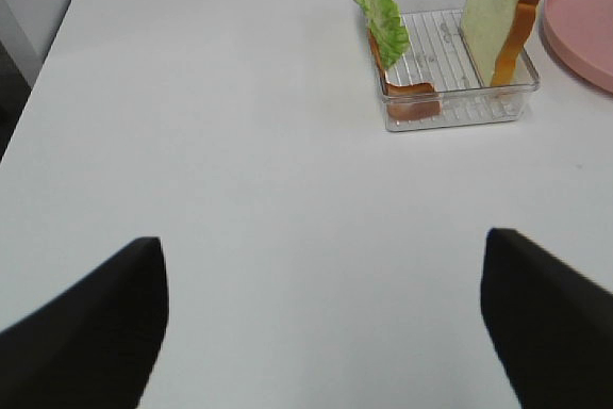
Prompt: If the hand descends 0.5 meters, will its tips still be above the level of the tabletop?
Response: No

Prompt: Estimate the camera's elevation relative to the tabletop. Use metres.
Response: Around 0.359 meters

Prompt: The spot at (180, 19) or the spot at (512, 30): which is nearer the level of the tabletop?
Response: The spot at (180, 19)

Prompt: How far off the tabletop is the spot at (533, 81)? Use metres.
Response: Around 0.045 meters

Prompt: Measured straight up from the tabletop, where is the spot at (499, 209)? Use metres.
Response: Around 0.000 meters

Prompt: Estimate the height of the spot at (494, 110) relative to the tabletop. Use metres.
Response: Around 0.015 meters

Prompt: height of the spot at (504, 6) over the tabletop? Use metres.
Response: Around 0.087 meters

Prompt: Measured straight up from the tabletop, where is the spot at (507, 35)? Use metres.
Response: Around 0.072 meters

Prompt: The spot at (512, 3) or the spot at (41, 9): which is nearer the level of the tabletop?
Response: The spot at (41, 9)

